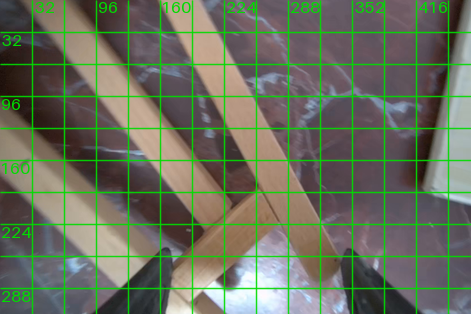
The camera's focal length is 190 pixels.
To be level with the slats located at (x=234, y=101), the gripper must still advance 4.3 centimeters.
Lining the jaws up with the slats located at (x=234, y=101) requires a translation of 1.3 centimeters to the left and 6.1 centimeters up.
